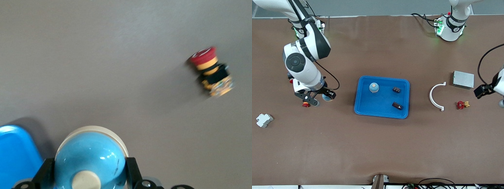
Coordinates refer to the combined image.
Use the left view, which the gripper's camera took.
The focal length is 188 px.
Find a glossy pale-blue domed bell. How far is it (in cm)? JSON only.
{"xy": [90, 175], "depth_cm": 12.5}
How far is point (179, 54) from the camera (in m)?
0.322
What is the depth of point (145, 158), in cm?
34.7
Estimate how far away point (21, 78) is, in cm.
32.7
